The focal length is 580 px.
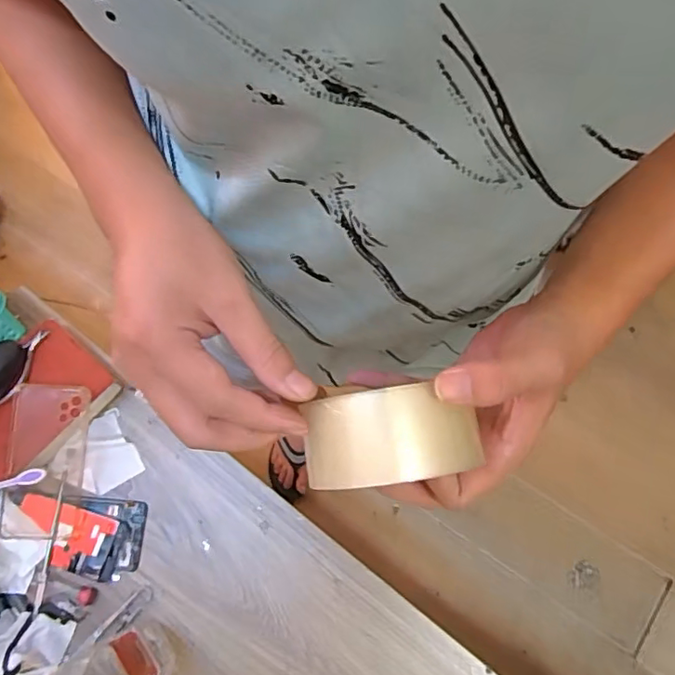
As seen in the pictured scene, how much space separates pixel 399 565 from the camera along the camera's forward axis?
1.282m

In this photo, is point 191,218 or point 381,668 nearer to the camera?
point 191,218

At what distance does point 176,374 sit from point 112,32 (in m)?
0.151

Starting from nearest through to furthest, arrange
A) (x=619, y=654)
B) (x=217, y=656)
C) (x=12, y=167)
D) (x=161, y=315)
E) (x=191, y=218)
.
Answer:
1. (x=161, y=315)
2. (x=191, y=218)
3. (x=217, y=656)
4. (x=619, y=654)
5. (x=12, y=167)

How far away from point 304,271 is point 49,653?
0.507 meters

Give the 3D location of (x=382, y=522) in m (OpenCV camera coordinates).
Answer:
(0.099, 0.420, 1.302)

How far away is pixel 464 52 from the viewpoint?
206 mm

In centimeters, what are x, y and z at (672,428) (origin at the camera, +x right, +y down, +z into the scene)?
(78.9, 21.5, 138.8)

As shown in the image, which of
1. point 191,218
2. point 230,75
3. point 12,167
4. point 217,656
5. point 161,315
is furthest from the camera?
point 12,167

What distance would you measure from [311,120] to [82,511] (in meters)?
0.534

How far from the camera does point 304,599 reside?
1.952 feet

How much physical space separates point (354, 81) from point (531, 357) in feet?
0.549

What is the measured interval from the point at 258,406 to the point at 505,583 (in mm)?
1194

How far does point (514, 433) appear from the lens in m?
0.331

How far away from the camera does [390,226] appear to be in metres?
0.293

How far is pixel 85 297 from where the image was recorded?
1.460 m

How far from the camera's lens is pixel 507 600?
1.282 m

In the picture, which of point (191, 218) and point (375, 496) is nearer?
point (191, 218)

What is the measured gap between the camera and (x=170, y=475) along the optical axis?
0.633 meters

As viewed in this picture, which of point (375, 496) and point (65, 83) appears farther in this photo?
point (375, 496)

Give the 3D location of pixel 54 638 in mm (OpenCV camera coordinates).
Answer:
(-292, 309, 578)

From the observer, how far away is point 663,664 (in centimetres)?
122.3

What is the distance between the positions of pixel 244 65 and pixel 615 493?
139.0 centimetres
